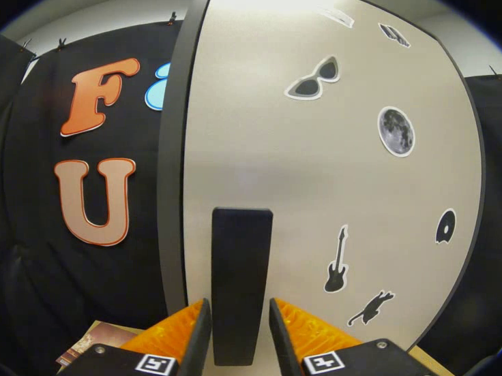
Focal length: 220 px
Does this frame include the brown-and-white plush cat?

Nope.

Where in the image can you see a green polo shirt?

I can't tell, because I don't see any green polo shirt.

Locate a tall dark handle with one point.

<241, 281>

